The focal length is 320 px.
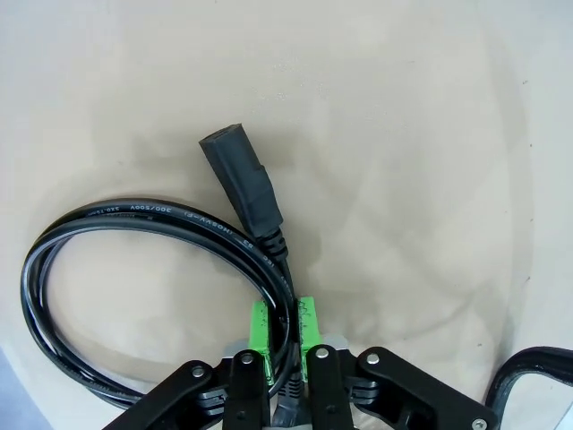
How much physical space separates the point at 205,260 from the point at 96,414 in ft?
0.548

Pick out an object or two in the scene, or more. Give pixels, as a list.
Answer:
- coiled black power cord (134, 223)

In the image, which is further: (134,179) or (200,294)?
(200,294)

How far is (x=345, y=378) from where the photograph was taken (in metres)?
0.098

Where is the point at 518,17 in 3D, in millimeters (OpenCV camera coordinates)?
(127, -120, 119)

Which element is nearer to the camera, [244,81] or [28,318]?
[244,81]

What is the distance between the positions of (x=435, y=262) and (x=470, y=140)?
67 mm

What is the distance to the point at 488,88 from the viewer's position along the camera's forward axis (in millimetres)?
133

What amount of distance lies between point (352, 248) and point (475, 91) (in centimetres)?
10.2

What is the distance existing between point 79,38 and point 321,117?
121 mm

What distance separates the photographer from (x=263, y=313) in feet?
0.447

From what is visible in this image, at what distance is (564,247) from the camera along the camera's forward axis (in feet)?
0.566

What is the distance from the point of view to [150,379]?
0.174 metres

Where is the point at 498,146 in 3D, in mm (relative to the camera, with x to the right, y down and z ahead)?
(109, -45, 144)

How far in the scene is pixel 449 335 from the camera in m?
0.183

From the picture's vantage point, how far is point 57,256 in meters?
0.143

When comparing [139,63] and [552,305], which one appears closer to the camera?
[139,63]

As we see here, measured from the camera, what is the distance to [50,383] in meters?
0.173
